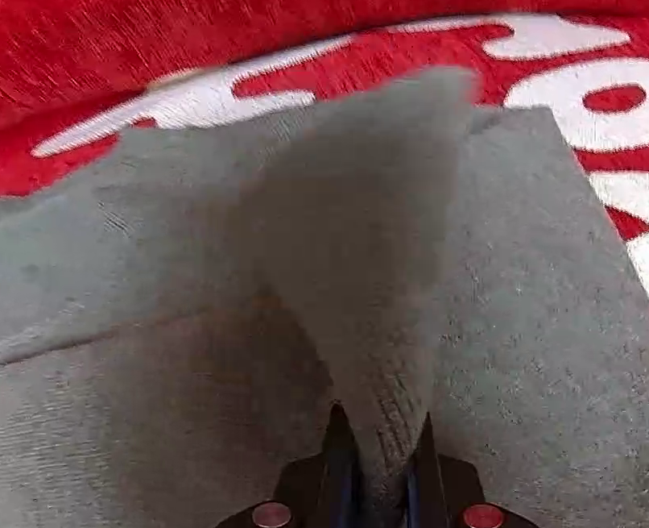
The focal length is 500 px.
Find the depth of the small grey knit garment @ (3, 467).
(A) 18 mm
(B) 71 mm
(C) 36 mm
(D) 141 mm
D
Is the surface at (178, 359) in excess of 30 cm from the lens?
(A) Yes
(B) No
B
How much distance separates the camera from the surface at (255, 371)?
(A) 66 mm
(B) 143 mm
B
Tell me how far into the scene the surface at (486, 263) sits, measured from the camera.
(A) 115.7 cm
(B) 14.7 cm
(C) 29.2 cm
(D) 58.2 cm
B
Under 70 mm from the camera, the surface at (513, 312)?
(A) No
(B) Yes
A
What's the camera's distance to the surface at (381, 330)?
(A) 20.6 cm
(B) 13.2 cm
B
